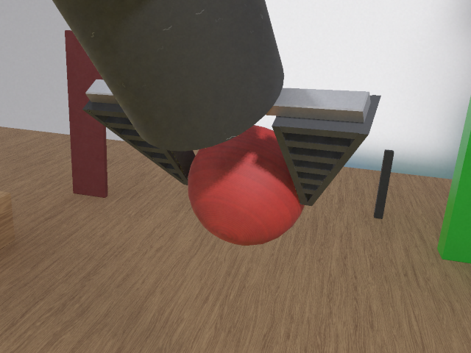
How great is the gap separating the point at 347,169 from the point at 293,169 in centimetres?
398.2

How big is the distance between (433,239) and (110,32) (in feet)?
9.538

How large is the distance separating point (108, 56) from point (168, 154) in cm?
8.1

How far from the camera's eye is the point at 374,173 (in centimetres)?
398.1

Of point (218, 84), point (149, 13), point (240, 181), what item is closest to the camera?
point (149, 13)

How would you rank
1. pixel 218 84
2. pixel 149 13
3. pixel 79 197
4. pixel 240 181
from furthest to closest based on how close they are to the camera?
pixel 79 197 → pixel 240 181 → pixel 218 84 → pixel 149 13

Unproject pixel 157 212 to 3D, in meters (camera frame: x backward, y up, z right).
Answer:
(-2.868, -0.224, -0.493)

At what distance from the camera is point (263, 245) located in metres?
2.509

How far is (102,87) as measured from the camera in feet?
0.646

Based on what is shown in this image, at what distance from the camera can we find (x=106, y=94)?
19.3cm

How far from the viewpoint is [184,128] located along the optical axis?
0.481 ft

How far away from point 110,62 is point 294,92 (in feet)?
0.205

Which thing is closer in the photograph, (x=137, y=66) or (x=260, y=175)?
(x=137, y=66)

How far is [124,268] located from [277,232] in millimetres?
2103

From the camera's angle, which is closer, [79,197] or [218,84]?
[218,84]

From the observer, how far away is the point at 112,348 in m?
1.653

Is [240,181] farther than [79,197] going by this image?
No

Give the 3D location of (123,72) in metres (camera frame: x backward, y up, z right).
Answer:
(-0.133, 0.030, -0.033)

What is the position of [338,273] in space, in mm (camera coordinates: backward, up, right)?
(-2266, -484, 510)

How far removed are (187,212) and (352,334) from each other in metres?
1.392

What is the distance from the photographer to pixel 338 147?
0.513 ft

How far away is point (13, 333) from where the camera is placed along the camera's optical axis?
1697 millimetres

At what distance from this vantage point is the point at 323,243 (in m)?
2.590
